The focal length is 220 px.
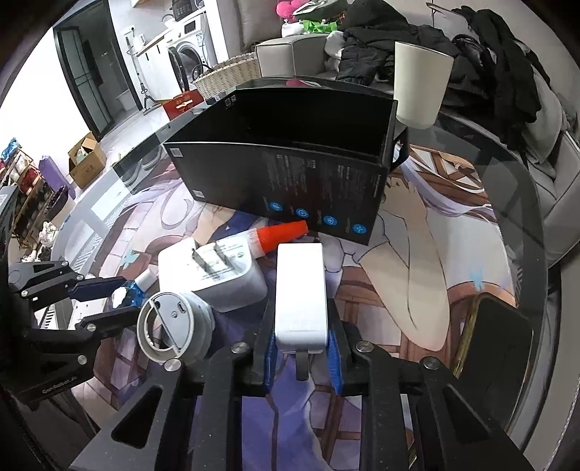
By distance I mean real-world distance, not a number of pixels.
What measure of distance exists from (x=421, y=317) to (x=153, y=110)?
3.08m

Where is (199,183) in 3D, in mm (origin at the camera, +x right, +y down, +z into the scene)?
(-88, -59, 175)

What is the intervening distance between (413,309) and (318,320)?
0.258ft

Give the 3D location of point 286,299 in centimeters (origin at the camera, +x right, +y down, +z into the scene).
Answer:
(-0.7, 2.2, 9.9)

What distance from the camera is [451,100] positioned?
1.415ft

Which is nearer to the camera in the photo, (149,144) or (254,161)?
(254,161)

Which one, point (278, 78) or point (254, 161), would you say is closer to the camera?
point (254, 161)

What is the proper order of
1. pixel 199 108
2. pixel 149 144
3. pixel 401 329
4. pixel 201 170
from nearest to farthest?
pixel 401 329, pixel 201 170, pixel 149 144, pixel 199 108

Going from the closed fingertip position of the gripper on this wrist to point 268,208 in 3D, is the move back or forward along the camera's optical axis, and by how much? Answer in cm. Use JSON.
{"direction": "forward", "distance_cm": 4.1}

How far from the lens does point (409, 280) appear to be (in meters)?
0.14

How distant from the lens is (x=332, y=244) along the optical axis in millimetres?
164

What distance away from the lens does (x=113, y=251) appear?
18.3cm

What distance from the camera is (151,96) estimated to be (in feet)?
5.85

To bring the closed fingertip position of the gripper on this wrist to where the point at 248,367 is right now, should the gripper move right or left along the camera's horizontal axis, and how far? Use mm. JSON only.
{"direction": "left", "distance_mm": 20}

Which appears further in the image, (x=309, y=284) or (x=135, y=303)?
(x=135, y=303)

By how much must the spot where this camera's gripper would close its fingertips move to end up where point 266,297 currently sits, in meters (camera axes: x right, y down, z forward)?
(-0.024, -0.005, 0.018)

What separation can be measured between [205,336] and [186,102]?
1464mm

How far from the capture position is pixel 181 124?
0.34 m

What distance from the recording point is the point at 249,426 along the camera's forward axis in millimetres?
102

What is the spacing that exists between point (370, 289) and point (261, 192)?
0.10 metres

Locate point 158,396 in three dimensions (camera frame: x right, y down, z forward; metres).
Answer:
(-0.049, 0.051, 0.053)

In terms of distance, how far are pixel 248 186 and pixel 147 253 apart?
0.398 ft

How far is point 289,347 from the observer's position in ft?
0.31

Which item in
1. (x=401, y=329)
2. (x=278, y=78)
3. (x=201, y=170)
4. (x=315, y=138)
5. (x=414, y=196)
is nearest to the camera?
(x=401, y=329)

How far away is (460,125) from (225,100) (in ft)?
1.27

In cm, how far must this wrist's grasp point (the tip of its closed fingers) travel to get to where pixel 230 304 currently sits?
4.6

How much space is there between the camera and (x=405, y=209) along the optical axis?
17.6 cm
